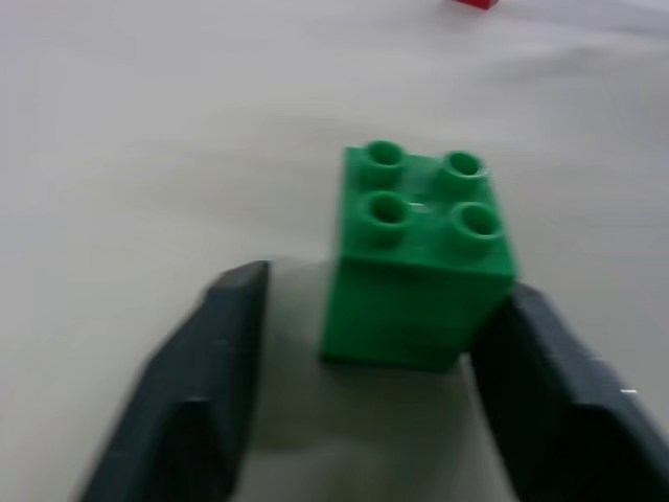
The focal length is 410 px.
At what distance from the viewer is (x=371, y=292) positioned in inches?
3.03

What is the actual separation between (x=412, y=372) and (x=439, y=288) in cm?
2.4

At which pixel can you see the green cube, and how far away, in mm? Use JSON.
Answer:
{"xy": [417, 261], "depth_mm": 71}

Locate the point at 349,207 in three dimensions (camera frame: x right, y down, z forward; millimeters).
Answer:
(3, -8, 78)

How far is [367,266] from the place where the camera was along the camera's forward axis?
0.072 m

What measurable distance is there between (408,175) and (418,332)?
32 mm

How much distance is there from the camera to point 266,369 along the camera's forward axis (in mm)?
86

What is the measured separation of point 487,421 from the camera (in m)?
0.075

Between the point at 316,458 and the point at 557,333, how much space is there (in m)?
0.049

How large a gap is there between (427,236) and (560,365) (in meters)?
0.030

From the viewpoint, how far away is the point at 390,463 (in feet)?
0.249

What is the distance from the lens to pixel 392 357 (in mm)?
89

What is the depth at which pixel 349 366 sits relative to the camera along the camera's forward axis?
0.087 meters

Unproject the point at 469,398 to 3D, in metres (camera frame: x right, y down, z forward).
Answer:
(0.027, 0.029, 0.081)

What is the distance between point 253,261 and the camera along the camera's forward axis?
3.96 inches
